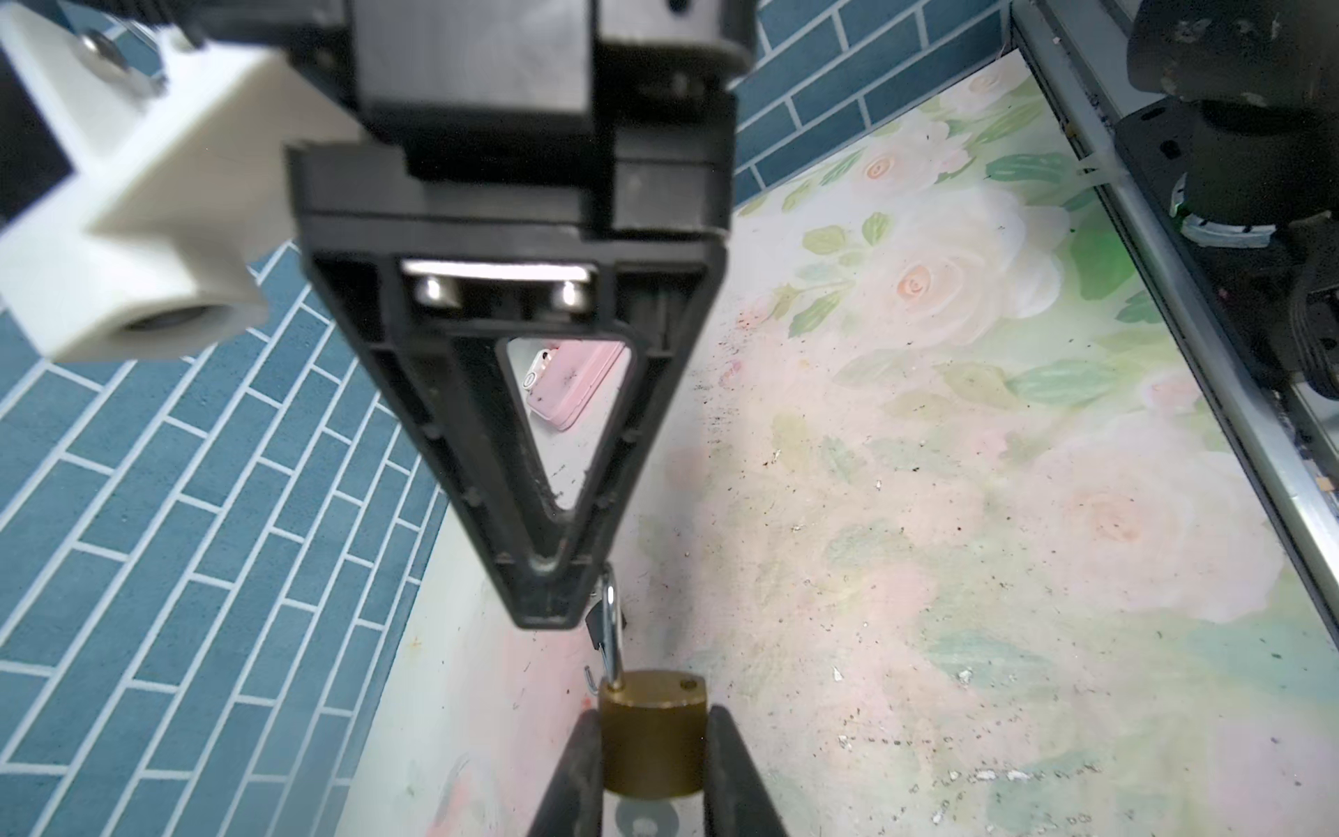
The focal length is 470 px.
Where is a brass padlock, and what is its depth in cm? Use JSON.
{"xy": [653, 713], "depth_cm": 8.5}
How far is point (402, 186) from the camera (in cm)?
6.7
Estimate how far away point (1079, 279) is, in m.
0.288
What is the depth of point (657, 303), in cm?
7.6
